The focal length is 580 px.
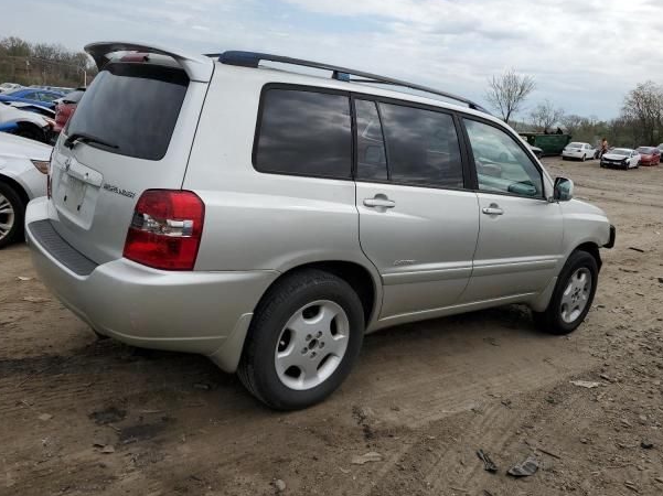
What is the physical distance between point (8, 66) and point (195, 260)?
55.5m

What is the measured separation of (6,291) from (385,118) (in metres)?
3.50

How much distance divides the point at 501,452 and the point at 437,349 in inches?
53.1

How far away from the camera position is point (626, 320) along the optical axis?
551 centimetres

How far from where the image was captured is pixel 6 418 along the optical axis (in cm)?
290

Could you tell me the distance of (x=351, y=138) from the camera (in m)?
3.23

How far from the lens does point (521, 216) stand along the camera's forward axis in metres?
4.15

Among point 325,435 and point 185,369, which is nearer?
point 325,435

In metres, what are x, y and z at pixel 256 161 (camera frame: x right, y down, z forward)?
(-0.37, -0.42, 2.80)

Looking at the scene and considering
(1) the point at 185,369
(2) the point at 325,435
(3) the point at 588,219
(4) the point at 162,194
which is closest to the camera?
(4) the point at 162,194

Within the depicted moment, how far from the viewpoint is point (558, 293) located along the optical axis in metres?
4.71

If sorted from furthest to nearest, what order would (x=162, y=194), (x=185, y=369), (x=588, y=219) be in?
(x=588, y=219) > (x=185, y=369) > (x=162, y=194)

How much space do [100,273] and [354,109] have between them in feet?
5.37

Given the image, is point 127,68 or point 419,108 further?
point 419,108

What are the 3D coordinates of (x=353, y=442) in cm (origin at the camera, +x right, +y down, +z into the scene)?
(11, 101, 299)

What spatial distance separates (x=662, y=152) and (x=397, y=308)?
51.5m

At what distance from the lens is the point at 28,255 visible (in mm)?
5798

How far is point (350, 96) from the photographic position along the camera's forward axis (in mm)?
3282

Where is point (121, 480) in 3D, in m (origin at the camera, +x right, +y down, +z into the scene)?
(-0.92, 1.02, 2.52)

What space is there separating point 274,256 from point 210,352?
0.57 metres

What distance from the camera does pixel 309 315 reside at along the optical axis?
3136 mm

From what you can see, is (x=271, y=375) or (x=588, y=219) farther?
(x=588, y=219)

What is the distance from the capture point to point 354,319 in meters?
3.26
